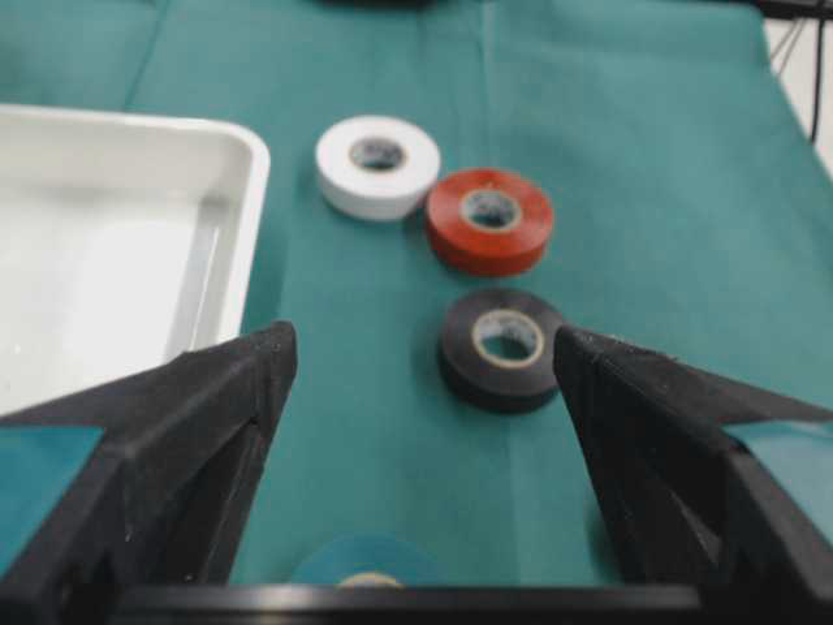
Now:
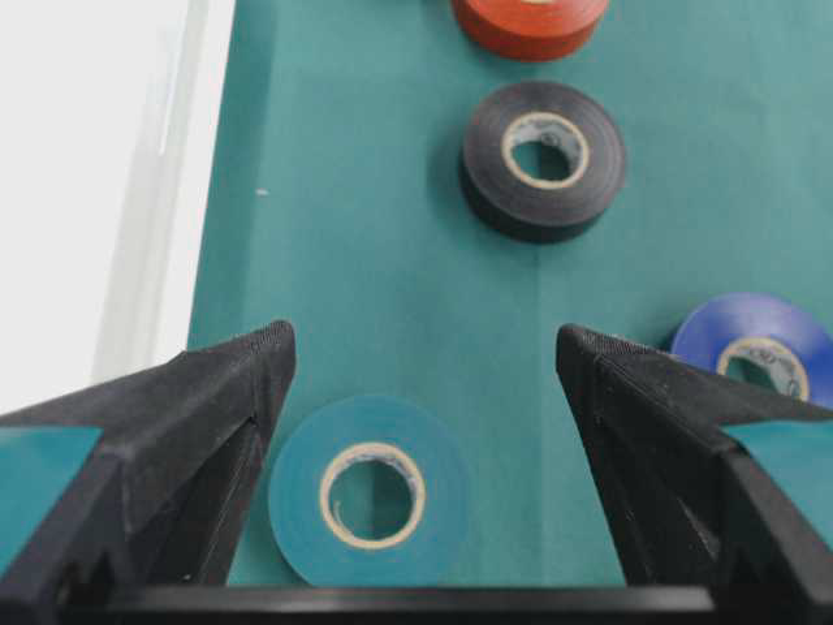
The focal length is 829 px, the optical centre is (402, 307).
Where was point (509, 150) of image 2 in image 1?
[478, 339]
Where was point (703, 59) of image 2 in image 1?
[633, 273]
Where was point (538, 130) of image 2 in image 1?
[501, 326]
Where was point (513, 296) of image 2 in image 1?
[488, 457]
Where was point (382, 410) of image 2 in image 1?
[377, 546]
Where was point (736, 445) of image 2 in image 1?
on the gripper
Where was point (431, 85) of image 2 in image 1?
[413, 295]
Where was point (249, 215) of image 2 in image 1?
hidden
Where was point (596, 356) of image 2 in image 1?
on the gripper
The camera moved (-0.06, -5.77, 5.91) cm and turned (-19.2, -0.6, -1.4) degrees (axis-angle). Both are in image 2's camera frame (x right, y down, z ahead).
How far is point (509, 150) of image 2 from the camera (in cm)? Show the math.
In image 1: (478, 339)
Lens distortion: small
Corrected for the turn = (478, 339) rotated by (19.2, 0.6, 1.4) degrees = (493, 56)
Disparity in y = 56 − 150 = -94 px
Pixels from centre = 56 − 307 = -251 px
Depth = (focal length × move down − pixels from centre × move ahead) / disparity = (829 × (-5.77) − (-251) × 5.91) / (-94) = (-4783.33 − (-1483.41)) / (-94) = -3299.92 / (-94) = 35.1 cm
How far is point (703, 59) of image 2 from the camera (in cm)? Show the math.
In image 1: (633, 273)
Lens distortion: small
Corrected for the turn = (633, 273) rotated by (19.2, 0.6, 1.4) degrees = (664, -14)
Disparity in y = -14 − 59 = -73 px
Pixels from centre = -14 − 307 = -321 px
Depth = (focal length × move down − pixels from centre × move ahead) / disparity = (829 × (-5.77) − (-321) × 5.91) / (-73) = (-4783.33 − (-1897.11)) / (-73) = -2886.22 / (-73) = 39.5 cm
